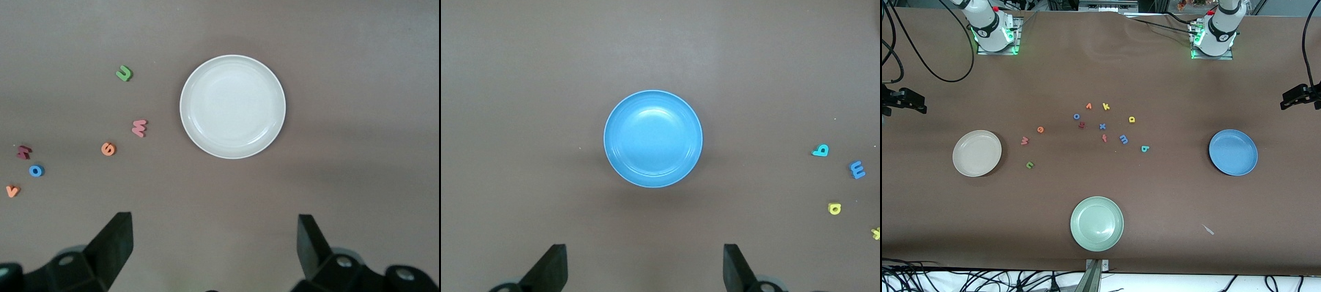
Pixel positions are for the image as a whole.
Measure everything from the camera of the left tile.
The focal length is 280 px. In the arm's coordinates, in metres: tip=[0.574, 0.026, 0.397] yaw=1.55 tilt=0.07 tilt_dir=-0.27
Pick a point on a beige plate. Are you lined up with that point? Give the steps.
Beige plate: pixel (232, 107)
Where the gripper would land: (232, 111)
Offset right in the image ≈ 0.001 m
Offset up in the image ≈ 0.009 m
Image right, in the arm's axes = (cos(yaw), sin(yaw)) = (cos(1.55), sin(1.55)) = (0.021, 1.000)
Image up, in the arm's axes = (-sin(yaw), cos(yaw)) = (-1.000, 0.021)
Move = offset right · image right + offset up · image up = 0.001 · (0.021, 1.000) + 0.009 · (-1.000, 0.021) = (-0.009, 0.001) m
New position = tip + move = (0.574, 0.026) + (-0.009, 0.001) = (0.565, 0.027) m
Length of the move = √((-0.009)² + 0.001²) = 0.009 m
Lined up (within 0.02 m)? 0.009 < 0.02, so yes
